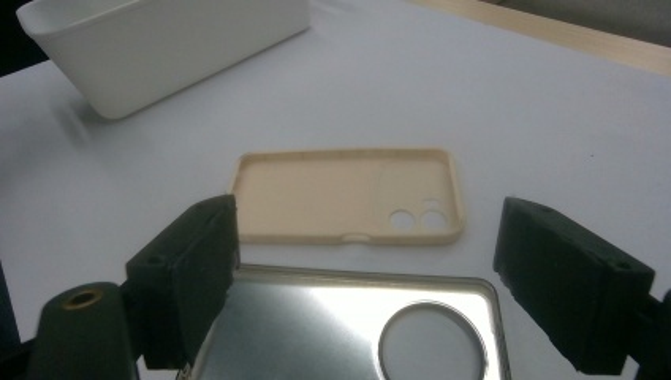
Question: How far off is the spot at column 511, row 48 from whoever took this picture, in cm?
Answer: ~35 centimetres.

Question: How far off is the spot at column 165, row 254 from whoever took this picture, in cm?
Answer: ~7 centimetres.

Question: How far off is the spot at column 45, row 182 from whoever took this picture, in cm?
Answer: ~30 centimetres.

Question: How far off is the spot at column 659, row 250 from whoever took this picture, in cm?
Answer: ~20 centimetres.

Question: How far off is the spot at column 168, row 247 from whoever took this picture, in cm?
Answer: ~7 centimetres.

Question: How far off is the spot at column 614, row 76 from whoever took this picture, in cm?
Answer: ~30 centimetres.

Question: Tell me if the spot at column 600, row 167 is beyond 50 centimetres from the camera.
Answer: No.

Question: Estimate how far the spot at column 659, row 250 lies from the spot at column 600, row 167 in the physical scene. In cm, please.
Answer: ~7 centimetres.

